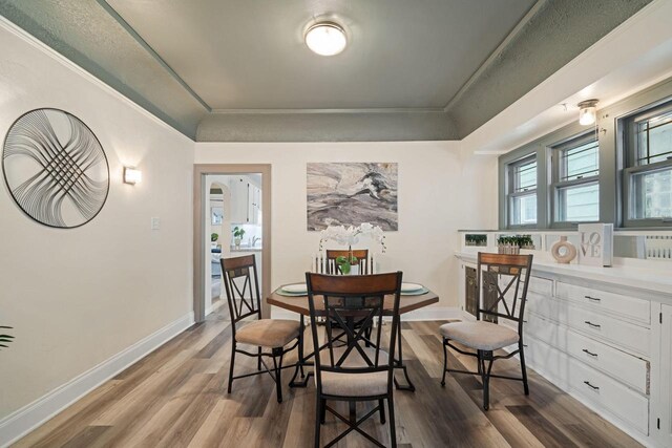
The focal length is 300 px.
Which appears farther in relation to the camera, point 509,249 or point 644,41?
point 509,249

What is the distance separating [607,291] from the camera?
1928 millimetres

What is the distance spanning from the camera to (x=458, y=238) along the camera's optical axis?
13.4ft

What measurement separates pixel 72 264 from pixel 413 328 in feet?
11.3

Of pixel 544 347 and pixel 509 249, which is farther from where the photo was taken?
pixel 509 249

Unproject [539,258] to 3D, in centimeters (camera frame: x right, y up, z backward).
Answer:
(197, -34, -288)

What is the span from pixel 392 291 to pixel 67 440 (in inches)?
83.2

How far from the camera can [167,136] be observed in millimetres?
3402

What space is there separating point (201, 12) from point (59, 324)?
2405mm

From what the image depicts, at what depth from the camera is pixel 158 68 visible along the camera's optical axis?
9.10 ft

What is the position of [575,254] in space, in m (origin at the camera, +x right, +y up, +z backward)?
(1.98, -0.25, -2.45)

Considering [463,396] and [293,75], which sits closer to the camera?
[463,396]

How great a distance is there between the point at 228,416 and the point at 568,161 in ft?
12.5

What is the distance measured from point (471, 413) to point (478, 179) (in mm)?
3026

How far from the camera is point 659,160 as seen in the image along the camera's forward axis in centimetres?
216

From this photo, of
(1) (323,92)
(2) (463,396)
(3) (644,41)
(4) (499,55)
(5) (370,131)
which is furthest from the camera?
(5) (370,131)

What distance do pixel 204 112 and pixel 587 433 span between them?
4699 millimetres

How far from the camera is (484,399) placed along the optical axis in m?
2.05

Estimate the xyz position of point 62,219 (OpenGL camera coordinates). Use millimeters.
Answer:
(-1901, 29, -2064)

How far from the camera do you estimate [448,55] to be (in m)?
2.69

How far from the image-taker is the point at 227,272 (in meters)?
2.40

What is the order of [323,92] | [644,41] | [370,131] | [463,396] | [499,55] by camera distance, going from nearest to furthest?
1. [644,41]
2. [463,396]
3. [499,55]
4. [323,92]
5. [370,131]

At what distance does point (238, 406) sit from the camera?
212 cm
